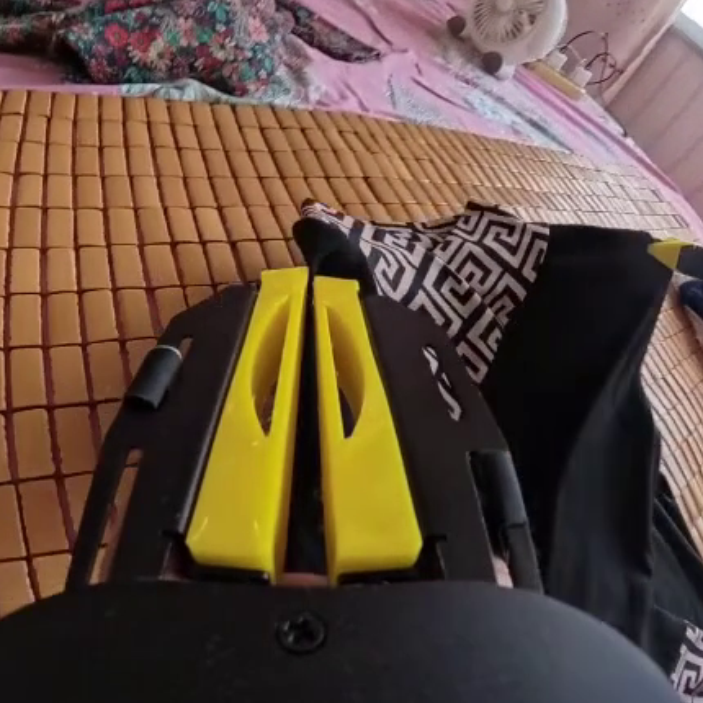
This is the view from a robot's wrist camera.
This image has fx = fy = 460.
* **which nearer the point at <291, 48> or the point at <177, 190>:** The point at <177, 190>
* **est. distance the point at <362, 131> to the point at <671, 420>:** 47.8 centimeters
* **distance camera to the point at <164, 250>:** 29.7 centimeters
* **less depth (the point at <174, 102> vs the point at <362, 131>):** The point at <174, 102>
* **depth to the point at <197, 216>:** 32.4 centimeters
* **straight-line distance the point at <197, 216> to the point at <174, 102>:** 15.7 centimeters
